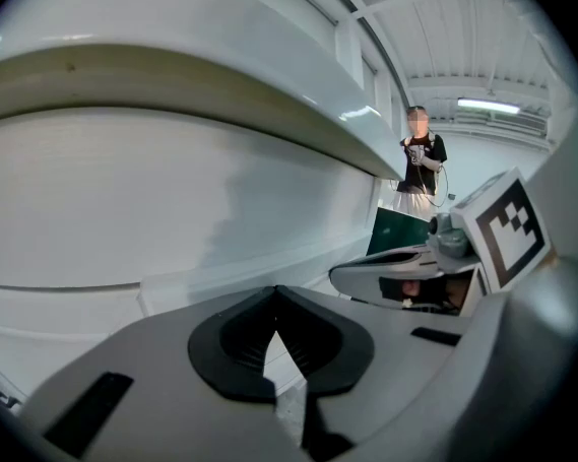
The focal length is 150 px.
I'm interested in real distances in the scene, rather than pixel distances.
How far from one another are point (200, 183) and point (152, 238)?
0.046 metres

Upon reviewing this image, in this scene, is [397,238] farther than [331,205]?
Yes

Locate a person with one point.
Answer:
(421, 161)

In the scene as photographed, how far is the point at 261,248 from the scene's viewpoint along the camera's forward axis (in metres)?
0.117

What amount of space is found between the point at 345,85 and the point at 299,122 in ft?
0.136

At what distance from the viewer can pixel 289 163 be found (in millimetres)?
113

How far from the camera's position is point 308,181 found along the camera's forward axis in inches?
5.05

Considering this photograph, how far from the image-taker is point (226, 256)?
0.335ft

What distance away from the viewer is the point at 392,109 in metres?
2.022

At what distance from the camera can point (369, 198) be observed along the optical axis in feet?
0.753

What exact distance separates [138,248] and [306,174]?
5.05 inches

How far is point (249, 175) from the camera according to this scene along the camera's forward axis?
0.321 ft

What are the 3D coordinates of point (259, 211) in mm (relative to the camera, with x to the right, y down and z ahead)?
(-21, -14, 109)

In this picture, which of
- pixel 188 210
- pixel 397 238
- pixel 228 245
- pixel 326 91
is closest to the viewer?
pixel 326 91

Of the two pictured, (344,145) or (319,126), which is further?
(344,145)

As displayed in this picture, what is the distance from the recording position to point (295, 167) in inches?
4.61

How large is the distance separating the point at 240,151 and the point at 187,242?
6.9cm

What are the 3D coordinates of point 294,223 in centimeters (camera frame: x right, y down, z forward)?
(0.4, -0.6, 13.0)
